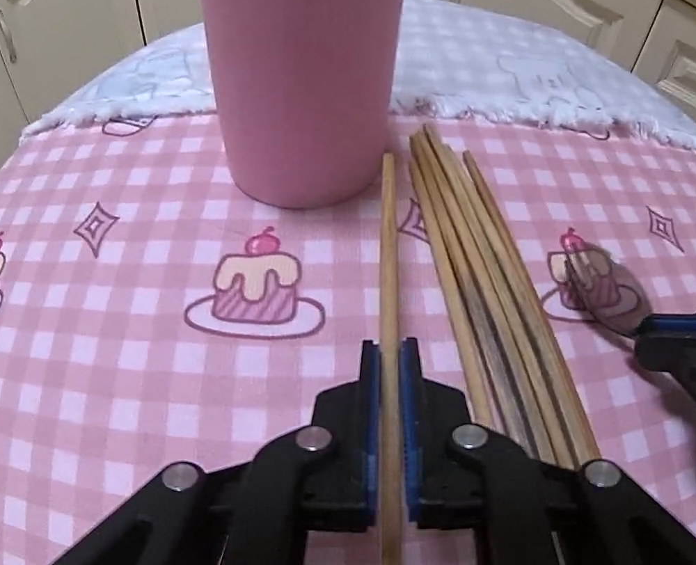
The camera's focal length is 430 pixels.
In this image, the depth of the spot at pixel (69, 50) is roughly 79.1cm.
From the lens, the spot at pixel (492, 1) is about 59.1cm away.
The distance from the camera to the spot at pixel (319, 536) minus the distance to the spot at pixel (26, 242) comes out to -5.6cm.
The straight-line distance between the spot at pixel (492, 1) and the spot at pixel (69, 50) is 98.6cm.
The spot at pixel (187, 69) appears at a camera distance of 25.7cm.
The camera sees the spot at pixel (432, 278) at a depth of 17.4cm.
